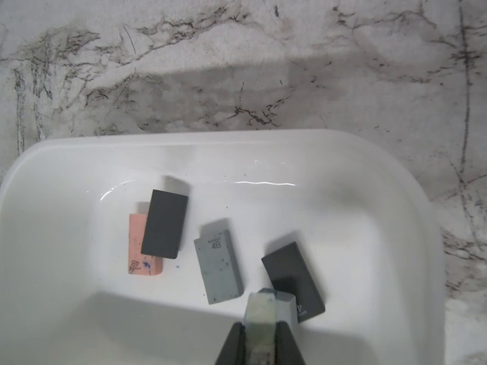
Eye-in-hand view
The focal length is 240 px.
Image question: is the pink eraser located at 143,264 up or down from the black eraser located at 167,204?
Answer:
down
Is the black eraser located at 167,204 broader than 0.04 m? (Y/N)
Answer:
N
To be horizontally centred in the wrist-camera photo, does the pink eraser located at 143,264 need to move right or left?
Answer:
right
